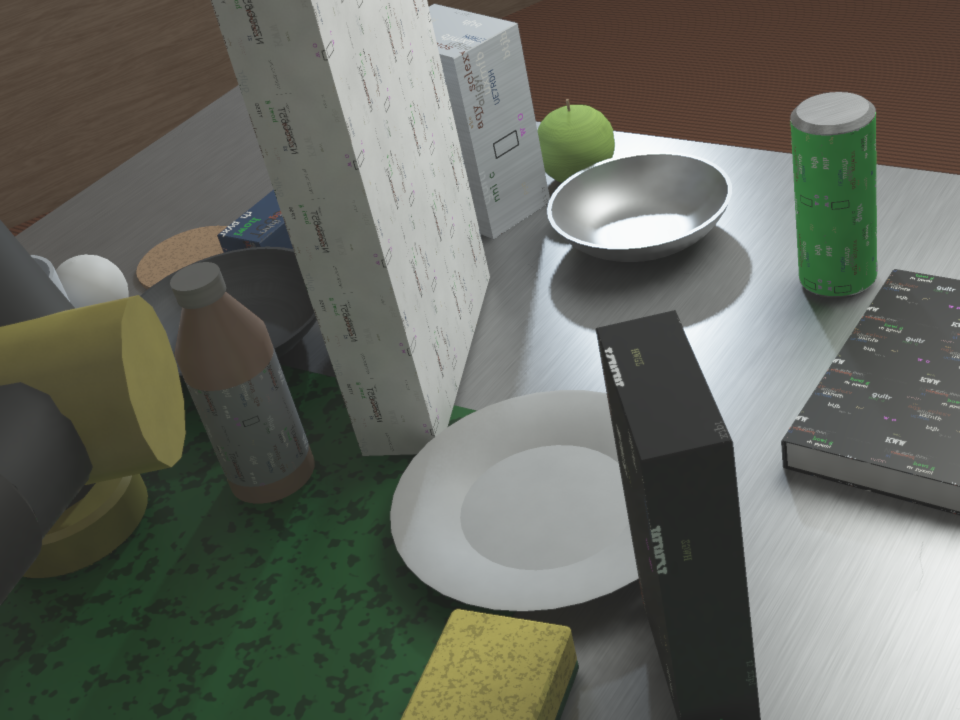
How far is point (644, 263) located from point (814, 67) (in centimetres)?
234.1

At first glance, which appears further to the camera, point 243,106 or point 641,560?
point 243,106

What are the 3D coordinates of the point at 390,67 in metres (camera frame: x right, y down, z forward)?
(-0.054, -0.176, 0.758)

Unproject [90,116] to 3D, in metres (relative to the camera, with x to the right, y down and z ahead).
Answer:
(-1.000, -0.625, 3.235)

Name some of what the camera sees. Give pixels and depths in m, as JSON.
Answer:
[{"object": "plate", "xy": [519, 505], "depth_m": 0.760}, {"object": "box", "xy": [682, 516], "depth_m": 0.522}]

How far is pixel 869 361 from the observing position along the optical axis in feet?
2.552

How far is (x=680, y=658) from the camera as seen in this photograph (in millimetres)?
574

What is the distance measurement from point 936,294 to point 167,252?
25.23 inches

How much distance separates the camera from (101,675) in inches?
28.39

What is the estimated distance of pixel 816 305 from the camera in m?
0.870

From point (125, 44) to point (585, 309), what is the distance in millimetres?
2596

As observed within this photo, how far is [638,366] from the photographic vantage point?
551mm

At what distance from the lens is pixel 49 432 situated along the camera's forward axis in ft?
1.702

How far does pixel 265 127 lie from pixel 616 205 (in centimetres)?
39.8

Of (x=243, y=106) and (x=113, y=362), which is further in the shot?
(x=243, y=106)

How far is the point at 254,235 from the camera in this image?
1.026 meters

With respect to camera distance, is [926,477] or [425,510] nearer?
[926,477]

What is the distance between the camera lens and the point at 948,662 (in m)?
0.621
